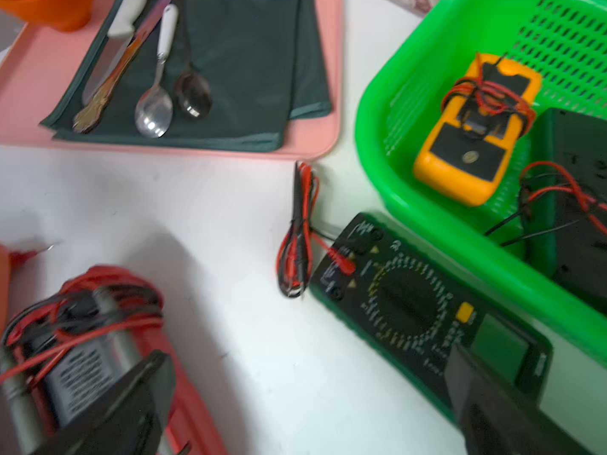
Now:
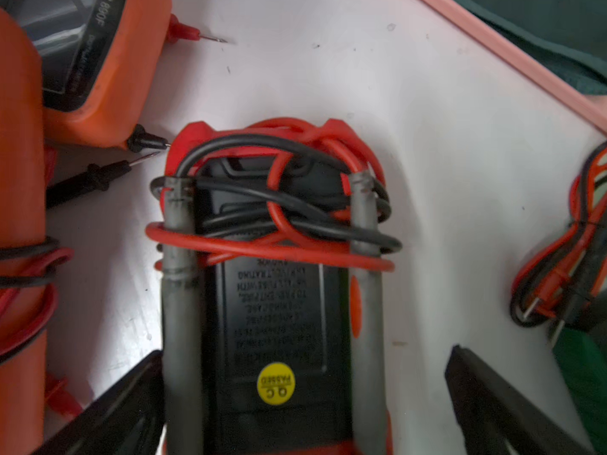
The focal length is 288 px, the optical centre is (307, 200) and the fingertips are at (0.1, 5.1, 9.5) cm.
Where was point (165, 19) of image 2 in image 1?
[4, 259]
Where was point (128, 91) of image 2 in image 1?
out of view
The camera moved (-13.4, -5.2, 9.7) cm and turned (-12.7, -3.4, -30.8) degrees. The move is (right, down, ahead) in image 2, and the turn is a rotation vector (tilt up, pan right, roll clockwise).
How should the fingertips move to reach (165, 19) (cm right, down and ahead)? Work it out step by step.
Same point in image 1: (4, 259)
Lens distortion: small
Without the rotation = (4, 259) rotated by (12.7, 3.4, 30.8) degrees = (55, 41)
Parallax in x = 55 - 165 = -110 px
Pixels from centre = 55 - 307 = -252 px
Depth = (focal length × move right - pixels from centre × move ahead) / parallax = (288 × (-13.4) - (-252) × 9.7) / (-110) = (-3859.2 - (-2444.4)) / (-110) = -1414.8 / (-110) = 12.9 cm
Right of the camera ≈ -6.4 cm
Down from the camera ≈ -7.6 cm
Offset = (right, down, depth) - fingertips = (-6.4, -7.6, 12.9) - (0.1, 5.1, 9.5) = (-6.5, -12.7, 3.4) cm
Between the fingers? no
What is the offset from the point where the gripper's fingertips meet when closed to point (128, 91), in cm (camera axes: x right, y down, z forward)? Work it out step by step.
Same point in image 1: out of view, so can't triangulate
Depth ≈ 11.3 cm
Right of the camera ≈ -7.1 cm
Down from the camera ≈ -4.0 cm
Offset = (right, down, depth) - fingertips = (-7.1, -4.0, 11.3) - (0.1, 5.1, 9.5) = (-7.2, -9.1, 1.8) cm
Between the fingers? no
